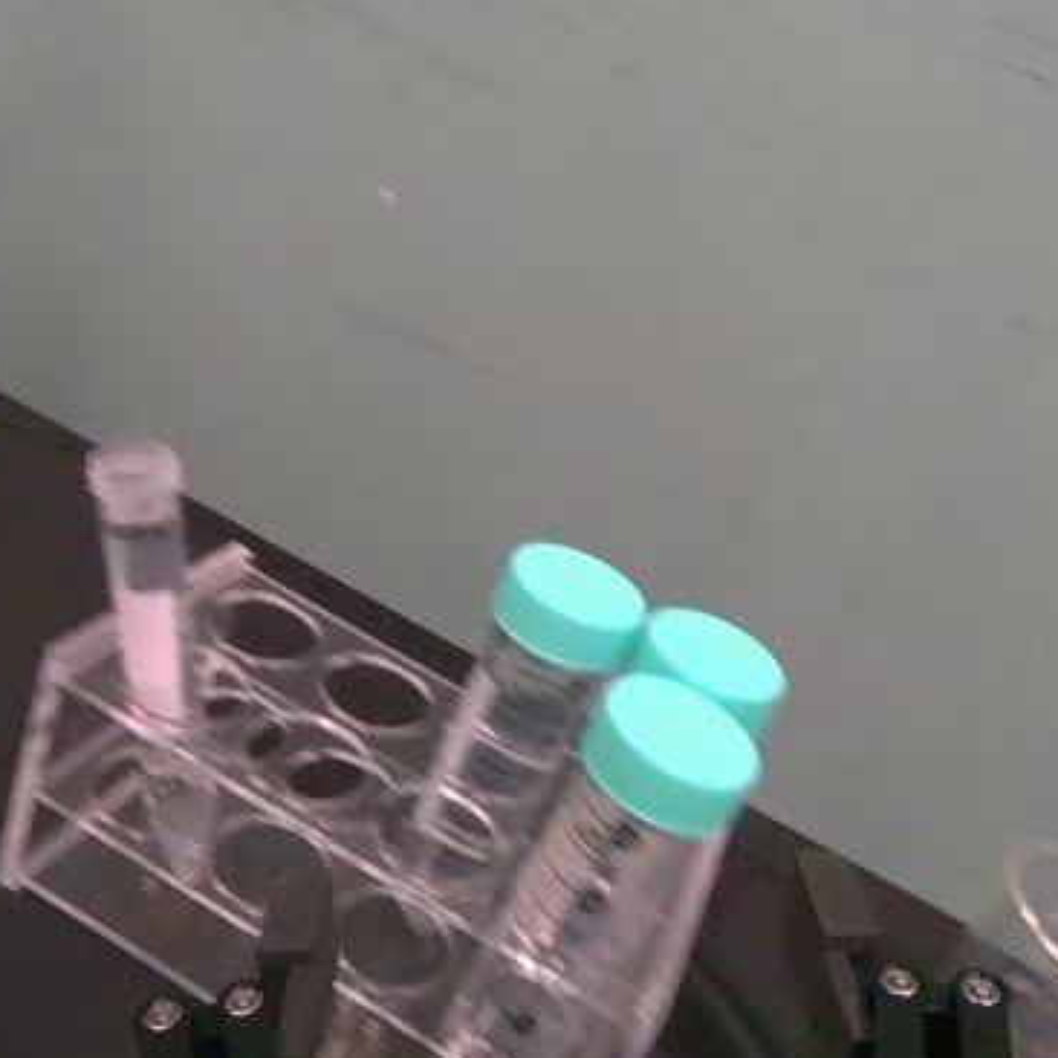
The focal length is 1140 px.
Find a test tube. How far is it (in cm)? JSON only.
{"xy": [134, 481], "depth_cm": 24.2}
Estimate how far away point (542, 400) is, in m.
0.793
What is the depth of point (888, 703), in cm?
77.7
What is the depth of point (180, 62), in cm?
80.1
